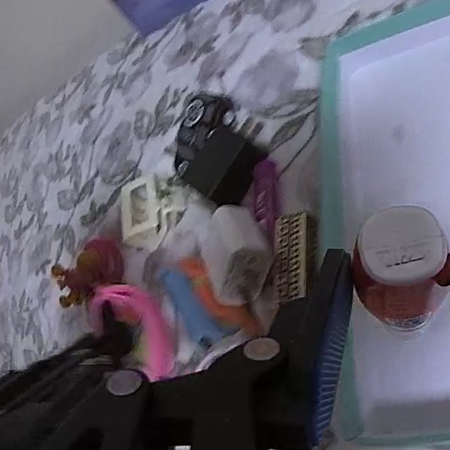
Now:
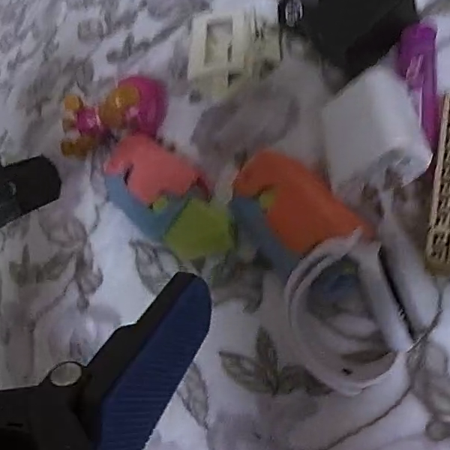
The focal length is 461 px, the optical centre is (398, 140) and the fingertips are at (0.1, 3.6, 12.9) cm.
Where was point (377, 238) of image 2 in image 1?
[258, 332]
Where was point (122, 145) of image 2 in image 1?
[99, 294]
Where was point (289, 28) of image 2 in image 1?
[185, 182]
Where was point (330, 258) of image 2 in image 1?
[224, 349]
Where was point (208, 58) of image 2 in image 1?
[135, 219]
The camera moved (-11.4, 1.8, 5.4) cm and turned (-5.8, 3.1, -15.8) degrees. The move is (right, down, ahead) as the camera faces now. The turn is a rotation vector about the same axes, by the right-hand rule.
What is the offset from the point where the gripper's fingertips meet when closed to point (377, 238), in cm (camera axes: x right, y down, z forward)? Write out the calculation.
Match in image 1: (258, 332)
Lens distortion: too large to triangulate
Depth ≈ 20.0 cm
Right of the camera = (x - centre x) · depth / focal length = (377 - 398) · 20.0 / 461 = -0.9 cm
Down from the camera = (y - centre y) · depth / focal length = (238 - 140) · 20.0 / 461 = 4.3 cm
From the fingertips = (right, down, depth) - fingertips = (-0.9, 4.3, 20.0) - (0.1, 3.6, 12.9) = (-1.0, 0.7, 7.1) cm
Would the fingertips close on that exact spot? no
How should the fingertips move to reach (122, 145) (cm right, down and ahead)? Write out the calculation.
Match in image 1: (99, 294)
Lens distortion: too large to triangulate
Depth ≈ 23.8 cm
Right of the camera ≈ -16.4 cm
Down from the camera ≈ 0.3 cm
From the fingertips = (right, down, depth) - fingertips = (-16.4, 0.3, 23.8) - (0.1, 3.6, 12.9) = (-16.5, -3.3, 10.9) cm
Would the fingertips close on that exact spot? no
